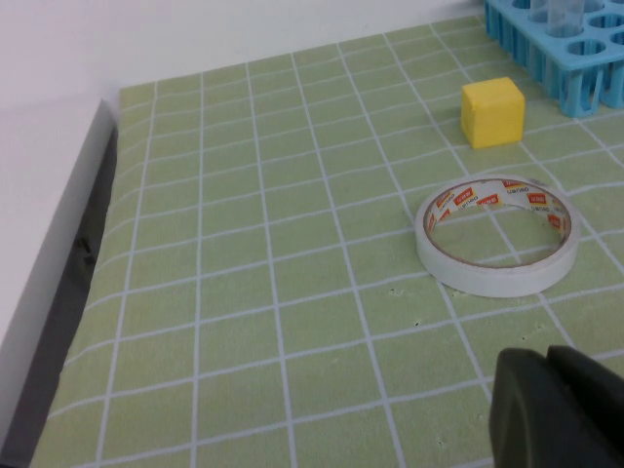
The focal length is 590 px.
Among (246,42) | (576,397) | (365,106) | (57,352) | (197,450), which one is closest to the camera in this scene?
(576,397)

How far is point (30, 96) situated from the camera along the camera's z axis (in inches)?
26.11

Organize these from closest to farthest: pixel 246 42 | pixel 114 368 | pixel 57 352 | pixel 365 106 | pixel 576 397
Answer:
pixel 576 397
pixel 114 368
pixel 57 352
pixel 365 106
pixel 246 42

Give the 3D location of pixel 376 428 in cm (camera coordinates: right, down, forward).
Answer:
(3.0, 9.1, 28.9)

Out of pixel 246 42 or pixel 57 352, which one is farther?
pixel 246 42

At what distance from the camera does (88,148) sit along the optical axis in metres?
0.593

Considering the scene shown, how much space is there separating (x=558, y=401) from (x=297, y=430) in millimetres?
221

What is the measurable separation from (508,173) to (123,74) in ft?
1.441

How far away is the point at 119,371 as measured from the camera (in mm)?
346

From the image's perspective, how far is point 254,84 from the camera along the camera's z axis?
61.5cm

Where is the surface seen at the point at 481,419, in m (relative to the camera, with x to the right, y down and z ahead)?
(0.079, 0.085, 0.283)

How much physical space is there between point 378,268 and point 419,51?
1.043 ft

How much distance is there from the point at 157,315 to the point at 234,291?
0.166 feet

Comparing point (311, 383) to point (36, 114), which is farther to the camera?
point (36, 114)

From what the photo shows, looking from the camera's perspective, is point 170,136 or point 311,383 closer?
point 311,383

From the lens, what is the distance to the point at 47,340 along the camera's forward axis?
1.531ft

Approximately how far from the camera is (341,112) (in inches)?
21.12

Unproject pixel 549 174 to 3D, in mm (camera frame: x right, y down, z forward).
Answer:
(164, -47, 416)

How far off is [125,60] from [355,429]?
51.0 centimetres

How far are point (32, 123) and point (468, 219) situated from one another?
48.4cm

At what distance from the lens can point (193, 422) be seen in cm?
31.0

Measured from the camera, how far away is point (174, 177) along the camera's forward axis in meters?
0.502

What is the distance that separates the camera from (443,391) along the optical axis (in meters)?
0.298
